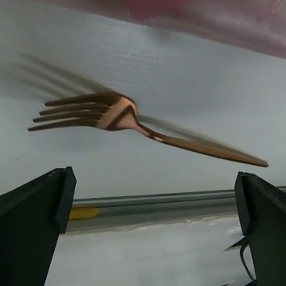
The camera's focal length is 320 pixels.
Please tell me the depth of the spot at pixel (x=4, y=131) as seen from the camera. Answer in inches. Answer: About 6.8 inches
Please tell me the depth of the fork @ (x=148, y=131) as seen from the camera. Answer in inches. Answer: About 7.7 inches
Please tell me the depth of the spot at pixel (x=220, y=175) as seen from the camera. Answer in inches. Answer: About 11.0 inches
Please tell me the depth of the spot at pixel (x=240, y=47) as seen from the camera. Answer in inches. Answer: About 6.1 inches
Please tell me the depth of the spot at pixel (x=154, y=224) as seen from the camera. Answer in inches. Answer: About 12.2 inches
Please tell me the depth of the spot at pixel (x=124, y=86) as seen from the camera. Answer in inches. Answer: About 6.6 inches
